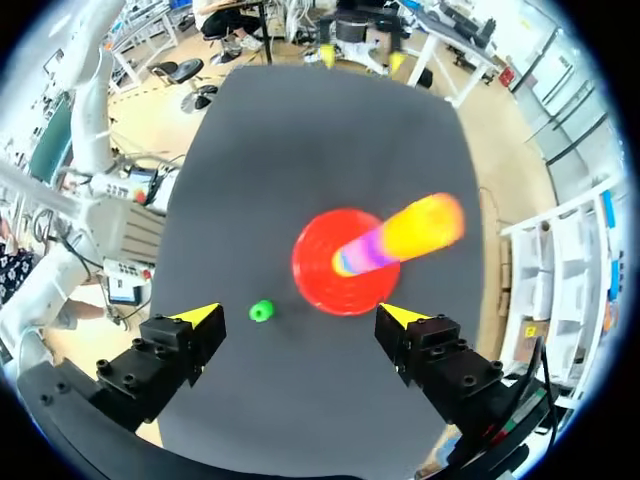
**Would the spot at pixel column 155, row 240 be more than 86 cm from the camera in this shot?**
no

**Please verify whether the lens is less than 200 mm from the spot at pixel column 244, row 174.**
no

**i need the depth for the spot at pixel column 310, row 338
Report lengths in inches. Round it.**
I'd say 12 in.

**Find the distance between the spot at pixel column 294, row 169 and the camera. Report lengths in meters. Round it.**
Somewhere near 0.38 m.

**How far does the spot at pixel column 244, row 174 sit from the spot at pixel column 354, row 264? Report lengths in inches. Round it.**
That's roughly 10 in.

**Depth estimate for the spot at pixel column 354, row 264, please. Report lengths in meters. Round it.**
Somewhere near 0.24 m.

